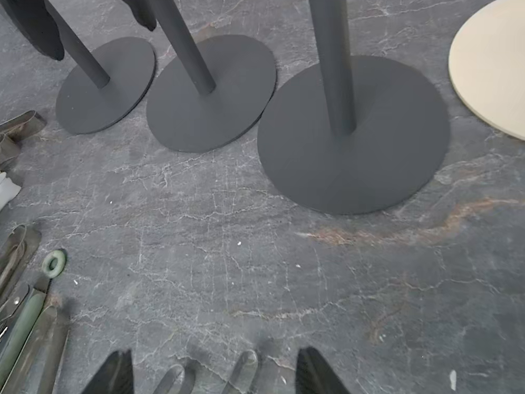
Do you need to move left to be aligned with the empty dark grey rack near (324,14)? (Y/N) N.
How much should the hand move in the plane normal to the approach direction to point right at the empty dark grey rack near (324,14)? Right: 6.0 centimeters, up: 7.0 centimeters.
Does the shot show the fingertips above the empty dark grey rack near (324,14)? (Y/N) N.
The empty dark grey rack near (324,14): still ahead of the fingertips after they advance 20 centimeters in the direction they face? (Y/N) N.
